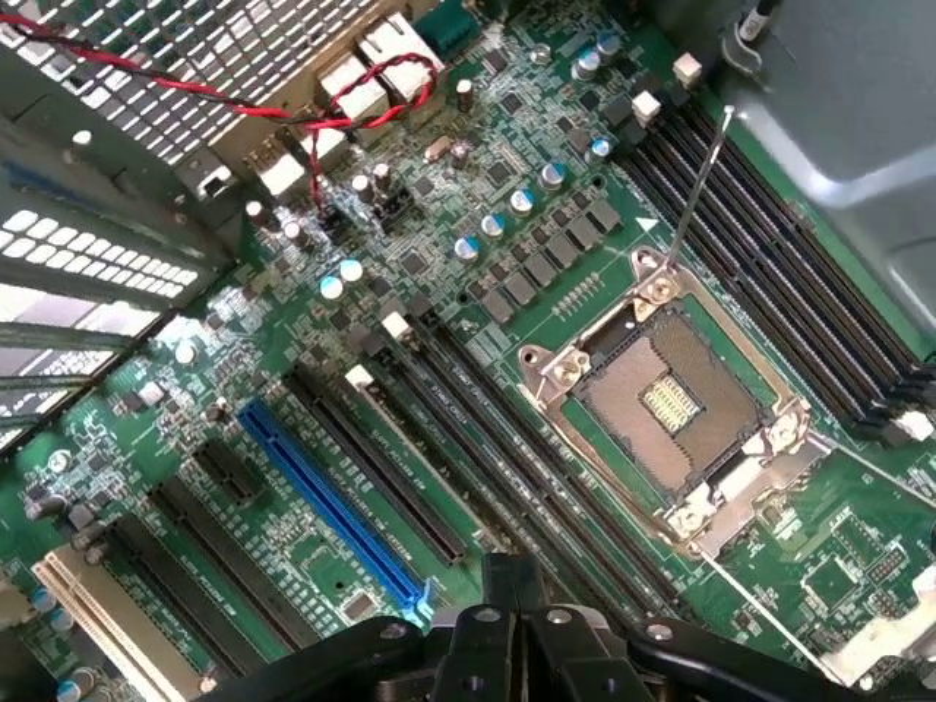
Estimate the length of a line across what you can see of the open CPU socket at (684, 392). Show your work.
Physical size ≈ 7.7 cm
Edge pixels: (594, 472), (747, 339)
Size in the image = √((747 - 594)² + (472 - 339)²) = 203 px
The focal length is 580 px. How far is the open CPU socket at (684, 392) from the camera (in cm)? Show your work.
Distance = focal length × physical size / size in the image = 580 × 7.7 / 203 = 22.0 cm
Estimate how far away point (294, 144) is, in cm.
19.9
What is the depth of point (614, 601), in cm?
21.0
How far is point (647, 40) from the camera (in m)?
0.217
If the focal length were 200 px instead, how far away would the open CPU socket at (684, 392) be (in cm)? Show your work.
Distance = focal length × physical size / size in the image = 200 × 7.7 / 203 = 7.6 cm
